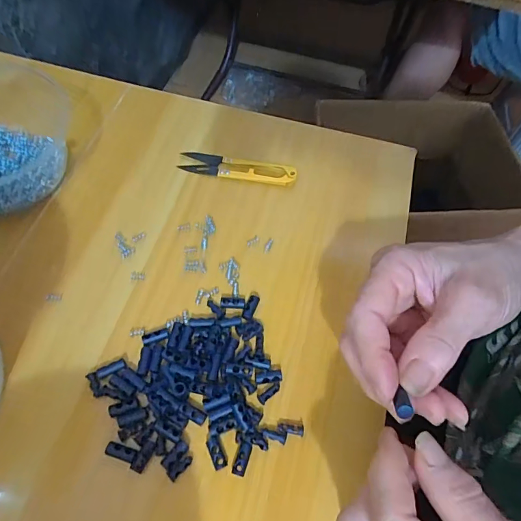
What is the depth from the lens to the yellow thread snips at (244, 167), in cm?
36.5
